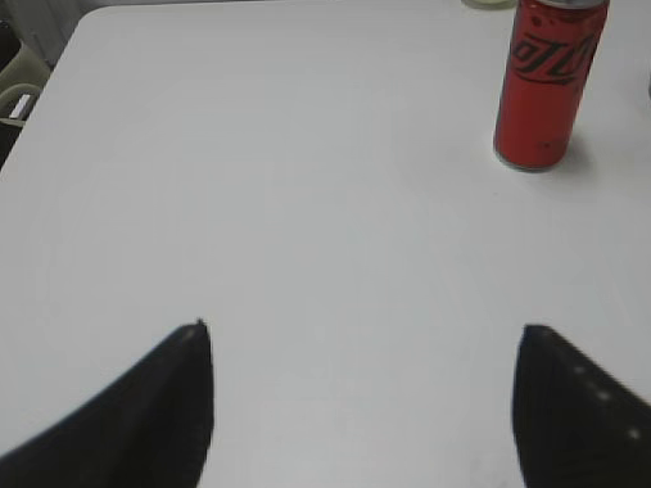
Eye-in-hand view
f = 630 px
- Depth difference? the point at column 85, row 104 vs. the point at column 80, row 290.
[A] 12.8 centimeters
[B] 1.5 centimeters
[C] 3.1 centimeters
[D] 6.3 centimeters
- A
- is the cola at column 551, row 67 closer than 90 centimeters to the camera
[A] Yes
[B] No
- A
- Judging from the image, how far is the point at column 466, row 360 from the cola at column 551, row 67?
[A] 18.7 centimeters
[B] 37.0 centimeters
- A
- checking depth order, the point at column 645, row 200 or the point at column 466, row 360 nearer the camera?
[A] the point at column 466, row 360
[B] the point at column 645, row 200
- A
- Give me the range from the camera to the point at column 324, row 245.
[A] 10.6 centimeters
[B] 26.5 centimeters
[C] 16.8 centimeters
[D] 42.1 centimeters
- D
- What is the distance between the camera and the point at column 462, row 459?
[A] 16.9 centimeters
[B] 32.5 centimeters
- B
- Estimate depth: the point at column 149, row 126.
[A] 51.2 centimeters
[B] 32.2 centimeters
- A
